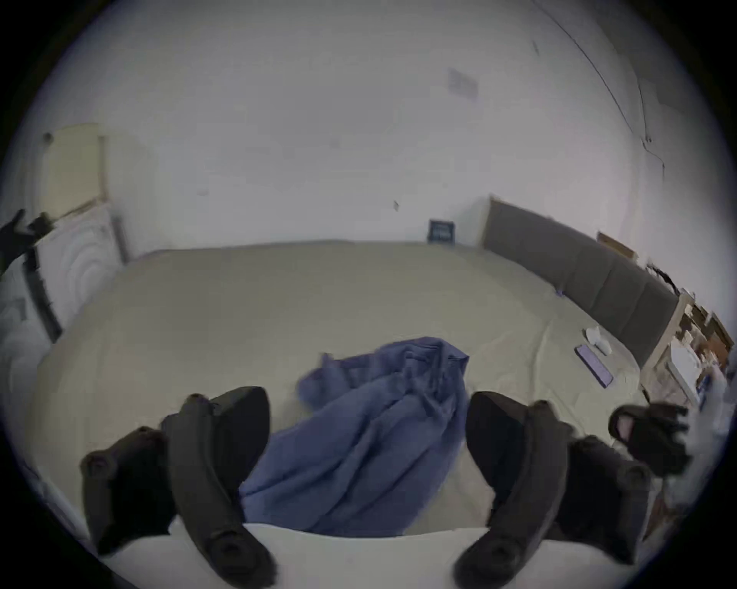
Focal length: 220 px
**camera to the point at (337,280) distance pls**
670 millimetres

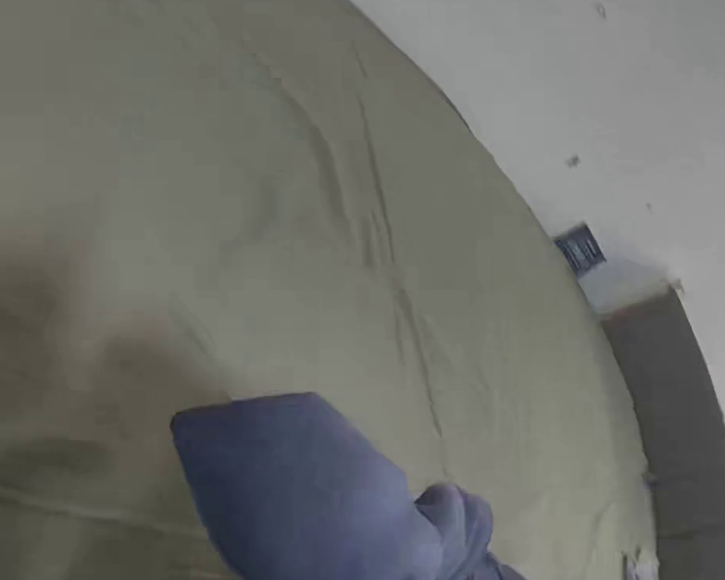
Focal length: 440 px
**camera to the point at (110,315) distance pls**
177 millimetres

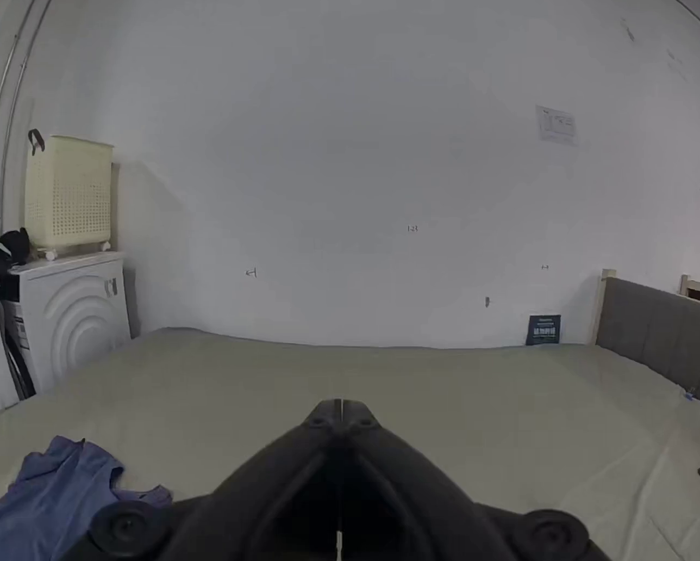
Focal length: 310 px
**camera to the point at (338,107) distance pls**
1095 millimetres

